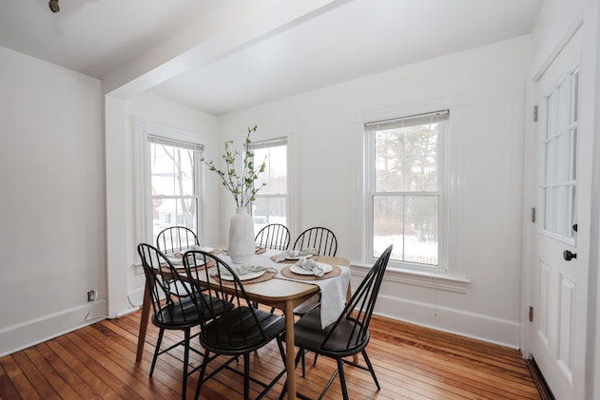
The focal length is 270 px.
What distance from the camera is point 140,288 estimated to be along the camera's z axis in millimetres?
3166

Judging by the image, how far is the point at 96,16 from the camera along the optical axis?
1900 mm

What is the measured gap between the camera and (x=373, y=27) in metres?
2.02

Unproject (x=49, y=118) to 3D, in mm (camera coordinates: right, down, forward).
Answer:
(-2348, -768, 2517)

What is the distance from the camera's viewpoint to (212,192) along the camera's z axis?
4.06 m

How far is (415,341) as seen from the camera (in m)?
2.32

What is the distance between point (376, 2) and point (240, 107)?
2451mm

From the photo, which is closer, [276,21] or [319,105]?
[276,21]

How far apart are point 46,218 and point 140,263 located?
3.27ft

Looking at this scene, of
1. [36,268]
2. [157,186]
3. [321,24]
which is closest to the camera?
[321,24]

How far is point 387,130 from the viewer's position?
9.17 ft

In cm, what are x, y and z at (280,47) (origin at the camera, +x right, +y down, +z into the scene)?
(-16, -132, 229)

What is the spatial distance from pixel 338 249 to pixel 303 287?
157cm

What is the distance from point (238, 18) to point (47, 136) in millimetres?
2192

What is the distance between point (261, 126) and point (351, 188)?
159cm

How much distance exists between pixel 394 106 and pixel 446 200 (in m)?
1.06

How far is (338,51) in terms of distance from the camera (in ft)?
7.74

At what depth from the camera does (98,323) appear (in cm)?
273

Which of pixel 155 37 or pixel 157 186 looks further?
pixel 157 186

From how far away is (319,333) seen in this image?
159cm

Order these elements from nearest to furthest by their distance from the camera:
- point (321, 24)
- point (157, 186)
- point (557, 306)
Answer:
point (557, 306) < point (321, 24) < point (157, 186)

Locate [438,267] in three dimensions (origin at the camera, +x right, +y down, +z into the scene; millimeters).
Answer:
(1352, 657, 2580)

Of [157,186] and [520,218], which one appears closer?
[520,218]
